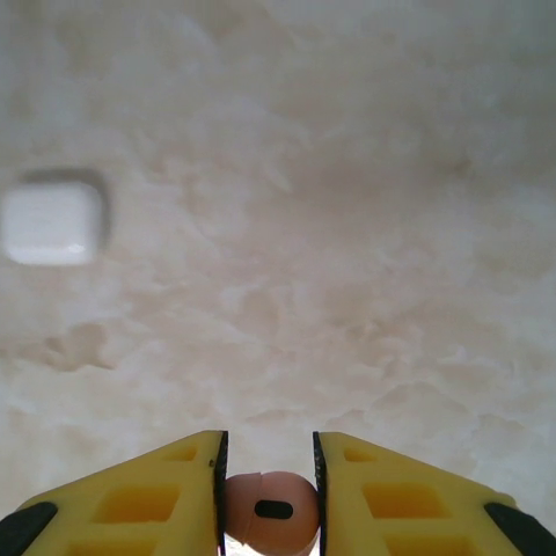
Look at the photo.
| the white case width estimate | 5.7cm. |
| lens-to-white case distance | 23.8cm. |
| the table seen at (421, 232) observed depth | 21.5cm. |
